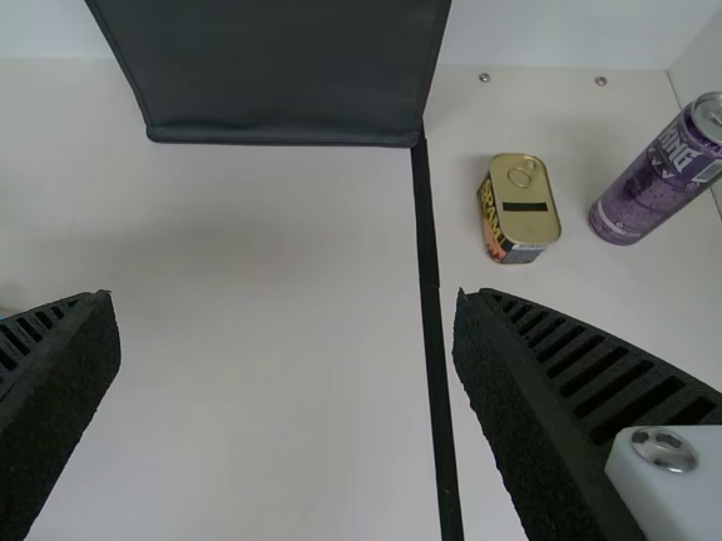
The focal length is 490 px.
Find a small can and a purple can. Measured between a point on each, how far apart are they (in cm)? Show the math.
Small can: pixel (517, 204), depth ≈ 46.1 cm
Purple can: pixel (678, 165), depth ≈ 39.2 cm
Difference across the image ≈ 10.6 cm
Depth difference = 46.1 - 39.2 = 6.9 cm
Distance = √(difference across the image² + depth difference²) = √(10.6² + 6.9²) = 12.6 cm
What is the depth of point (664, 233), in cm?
49.9
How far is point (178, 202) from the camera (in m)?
0.51
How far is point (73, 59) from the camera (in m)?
0.59
